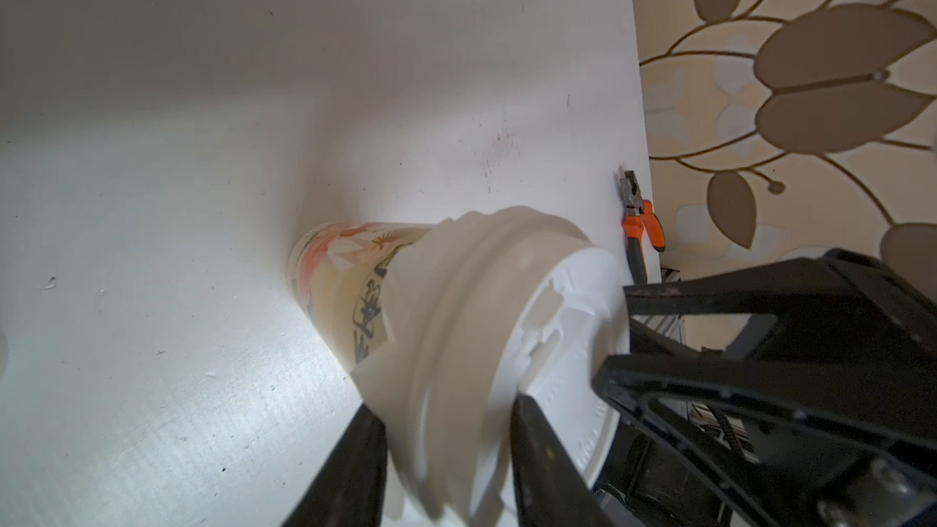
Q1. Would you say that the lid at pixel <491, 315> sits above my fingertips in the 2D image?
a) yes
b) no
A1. a

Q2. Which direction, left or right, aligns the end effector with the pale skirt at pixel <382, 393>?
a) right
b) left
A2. b

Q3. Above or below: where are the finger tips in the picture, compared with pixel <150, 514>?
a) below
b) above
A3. b

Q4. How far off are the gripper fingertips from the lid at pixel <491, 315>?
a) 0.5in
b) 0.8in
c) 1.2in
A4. c

